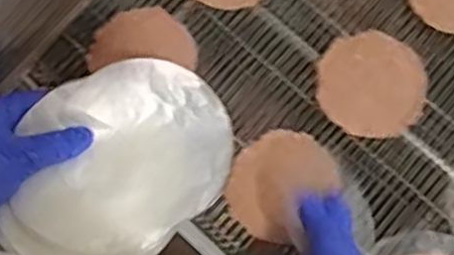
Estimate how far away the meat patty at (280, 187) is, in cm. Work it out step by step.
Endpoints: (312, 137), (249, 234)
Actual size ≈ 9.3 cm
Size in the image = √((312 - 249)² + (234 - 137)²) = 116 px
Focal length ≈ 710 px
Depth = focal length · actual size / size in the image = 710 · 9.3 / 116 = 56.9 cm
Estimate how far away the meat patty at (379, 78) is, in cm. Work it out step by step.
Endpoints: (315, 84), (427, 84)
Actual size ≈ 9.3 cm
Size in the image = 427 - 315 = 112 px
Depth = focal length · actual size / size in the image = 710 · 9.3 / 112 = 59.0 cm
